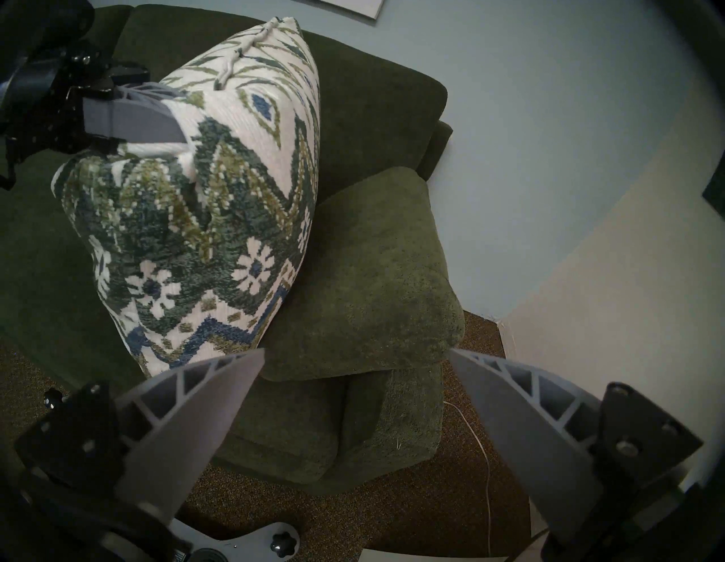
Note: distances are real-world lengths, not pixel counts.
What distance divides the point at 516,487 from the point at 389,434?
1.06 metres

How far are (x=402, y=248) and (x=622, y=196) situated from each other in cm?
127.1

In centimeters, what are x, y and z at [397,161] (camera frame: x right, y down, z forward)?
(10.1, -30.0, 68.9)

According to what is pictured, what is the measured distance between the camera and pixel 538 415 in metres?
0.06

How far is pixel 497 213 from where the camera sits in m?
1.15

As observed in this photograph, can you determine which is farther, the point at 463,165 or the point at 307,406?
the point at 463,165

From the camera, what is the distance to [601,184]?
0.97 m

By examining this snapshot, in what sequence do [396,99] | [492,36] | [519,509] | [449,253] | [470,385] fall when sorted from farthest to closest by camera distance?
1. [449,253]
2. [519,509]
3. [492,36]
4. [396,99]
5. [470,385]

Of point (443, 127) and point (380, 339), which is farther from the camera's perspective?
point (443, 127)

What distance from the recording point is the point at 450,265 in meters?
1.38

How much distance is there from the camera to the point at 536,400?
0.218ft

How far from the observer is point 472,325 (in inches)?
59.64

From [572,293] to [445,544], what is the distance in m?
1.11

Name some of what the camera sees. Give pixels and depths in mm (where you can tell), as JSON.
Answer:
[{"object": "throw pillow", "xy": [219, 195]}, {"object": "padded armrest", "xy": [372, 274], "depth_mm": 332}]

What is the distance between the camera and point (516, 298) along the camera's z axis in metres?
1.44

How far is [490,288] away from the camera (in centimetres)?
142.7

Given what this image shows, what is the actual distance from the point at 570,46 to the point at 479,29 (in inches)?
12.77

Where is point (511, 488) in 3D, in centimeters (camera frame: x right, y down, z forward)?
(60.1, 82.1, 92.4)
